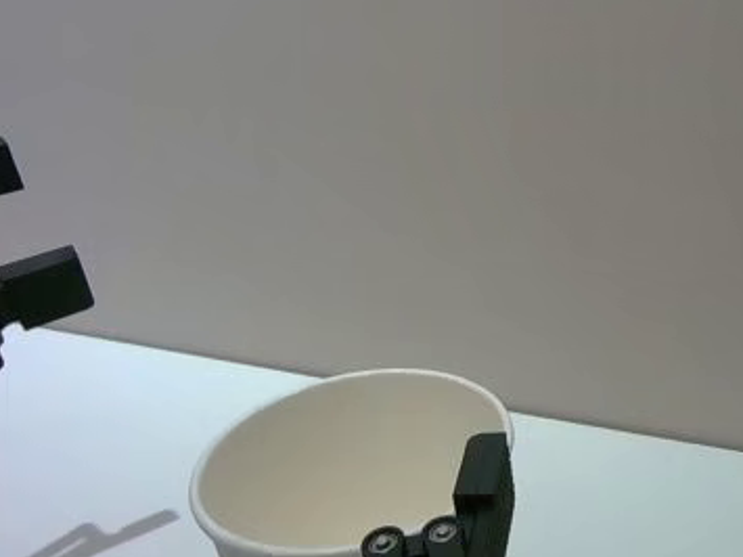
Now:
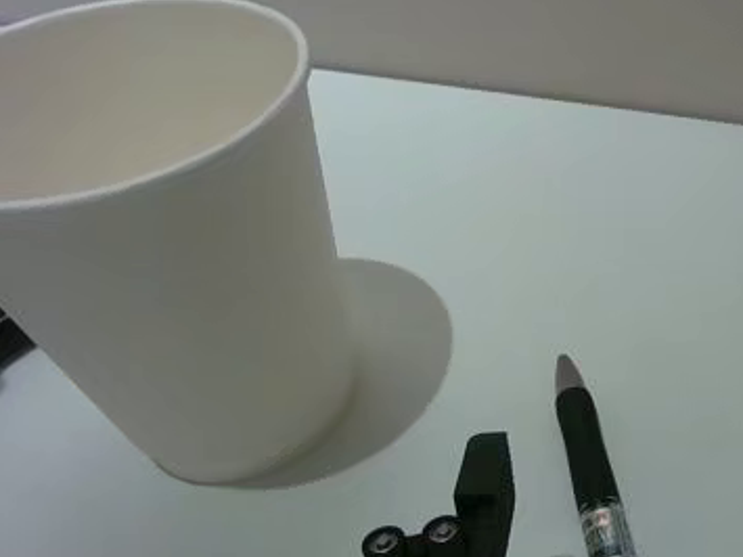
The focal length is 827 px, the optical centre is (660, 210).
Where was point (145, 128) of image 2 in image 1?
[353, 471]
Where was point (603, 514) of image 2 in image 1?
out of view
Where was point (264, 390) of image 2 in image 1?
out of view
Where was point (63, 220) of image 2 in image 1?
out of view
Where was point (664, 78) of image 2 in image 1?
out of view
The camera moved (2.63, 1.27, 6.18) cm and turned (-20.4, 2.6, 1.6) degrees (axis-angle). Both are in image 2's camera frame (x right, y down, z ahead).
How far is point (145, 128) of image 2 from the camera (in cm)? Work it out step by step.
In image 1: (353, 471)
Lens distortion: small
Without the rotation = (353, 471) rotated by (20.4, -2.6, -1.6) degrees = (328, 179)
Shift in x = 328 − 145 = 183 px
Pixels from centre = 328 − 660 = -332 px
Depth = (focal length × move right − pixels from centre × move ahead) / shift = (827 × 2.63 − (-332) × 6.18) / 183 = (2175.01 − (-2051.76)) / 183 = 4226.77 / 183 = 23.1 cm
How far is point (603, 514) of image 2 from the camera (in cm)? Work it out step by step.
In image 1: out of view, so can't triangulate
Depth by eye ≈ 22.2 cm
